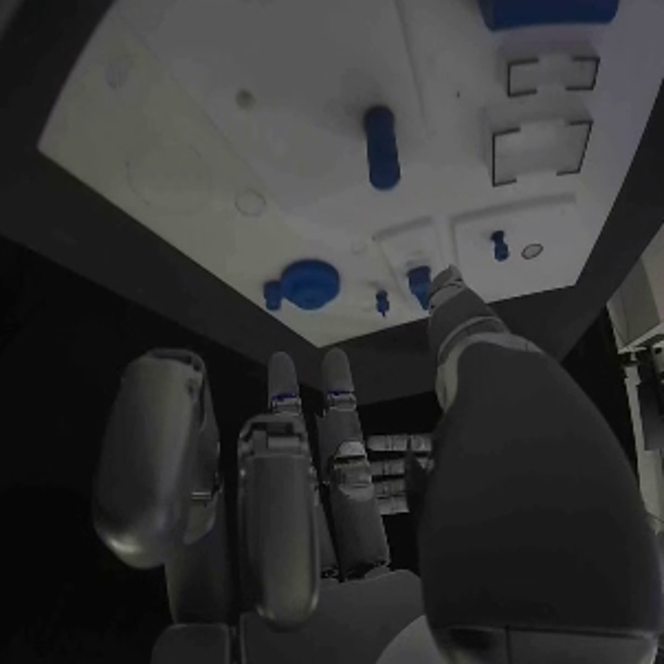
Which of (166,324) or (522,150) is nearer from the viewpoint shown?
(522,150)

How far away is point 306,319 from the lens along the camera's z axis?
1.260 feet

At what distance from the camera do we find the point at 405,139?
0.554 ft

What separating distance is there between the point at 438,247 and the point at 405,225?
4.2cm

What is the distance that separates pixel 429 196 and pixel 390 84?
0.309 ft

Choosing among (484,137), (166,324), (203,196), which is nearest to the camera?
(484,137)

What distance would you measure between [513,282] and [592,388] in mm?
1277

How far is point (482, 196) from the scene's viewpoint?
0.21m

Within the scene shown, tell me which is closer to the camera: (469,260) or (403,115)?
(403,115)

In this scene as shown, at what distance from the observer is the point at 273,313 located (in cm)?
36.5

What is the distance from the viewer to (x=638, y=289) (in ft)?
2.97

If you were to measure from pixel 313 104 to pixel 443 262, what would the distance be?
0.602 ft

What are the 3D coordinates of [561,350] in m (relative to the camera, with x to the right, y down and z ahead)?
(0.508, 0.013, 0.530)

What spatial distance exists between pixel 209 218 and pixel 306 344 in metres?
0.24

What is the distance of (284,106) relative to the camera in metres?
0.15

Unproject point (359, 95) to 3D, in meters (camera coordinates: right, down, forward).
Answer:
(0.010, -0.104, 0.147)

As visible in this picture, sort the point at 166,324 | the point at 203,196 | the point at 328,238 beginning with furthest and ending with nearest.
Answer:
the point at 166,324, the point at 328,238, the point at 203,196

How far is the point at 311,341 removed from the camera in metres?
0.44

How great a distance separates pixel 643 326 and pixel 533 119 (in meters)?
1.54

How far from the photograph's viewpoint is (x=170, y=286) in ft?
0.99

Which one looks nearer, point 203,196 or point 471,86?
point 471,86

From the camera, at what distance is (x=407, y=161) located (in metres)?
0.19

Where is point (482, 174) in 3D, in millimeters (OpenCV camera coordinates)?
(108, -100, 197)
